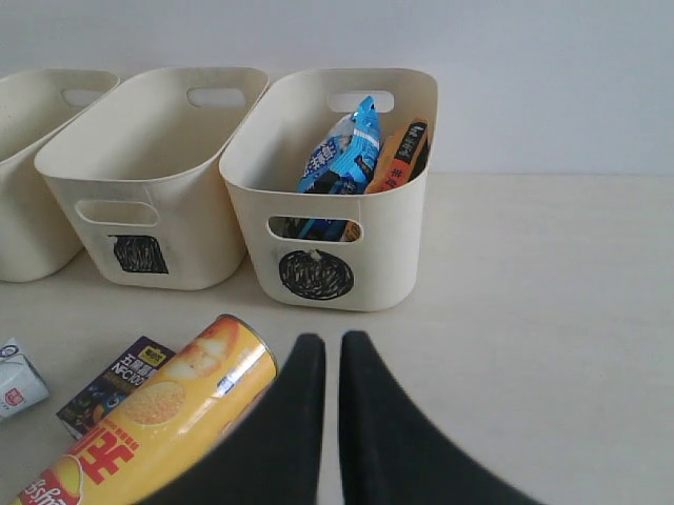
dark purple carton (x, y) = [111, 380]
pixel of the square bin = [201, 225]
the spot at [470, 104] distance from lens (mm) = 598
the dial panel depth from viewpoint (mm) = Not in view.
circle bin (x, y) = [400, 242]
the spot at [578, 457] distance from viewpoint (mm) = 362
